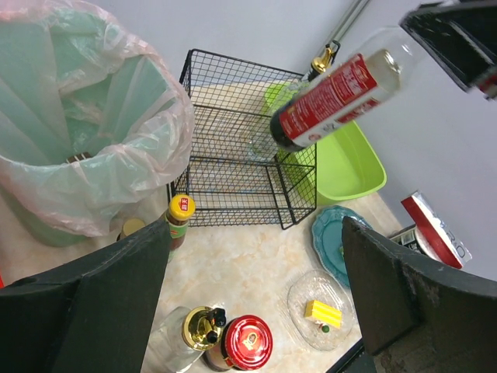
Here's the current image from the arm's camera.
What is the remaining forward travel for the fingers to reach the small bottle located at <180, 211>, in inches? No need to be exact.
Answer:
About 6 inches.
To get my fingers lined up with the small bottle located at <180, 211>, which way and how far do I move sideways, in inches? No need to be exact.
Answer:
It's 4 inches to the left.
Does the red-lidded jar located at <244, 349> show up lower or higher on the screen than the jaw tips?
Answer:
The red-lidded jar located at <244, 349> is lower in the camera image.
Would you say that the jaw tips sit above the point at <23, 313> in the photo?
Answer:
Yes.
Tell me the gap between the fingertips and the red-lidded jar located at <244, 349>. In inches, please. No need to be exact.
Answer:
Around 12 inches to the red-lidded jar located at <244, 349>.
